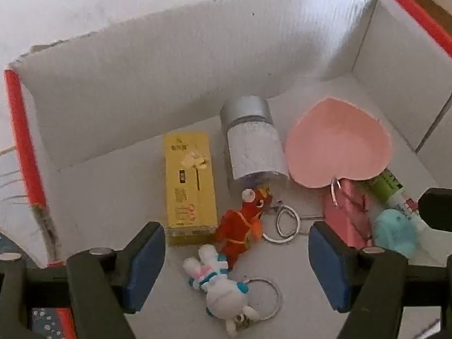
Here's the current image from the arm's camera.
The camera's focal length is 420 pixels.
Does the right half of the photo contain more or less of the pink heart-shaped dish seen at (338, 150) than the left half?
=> More
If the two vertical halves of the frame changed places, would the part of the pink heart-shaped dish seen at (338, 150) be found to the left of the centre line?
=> Yes
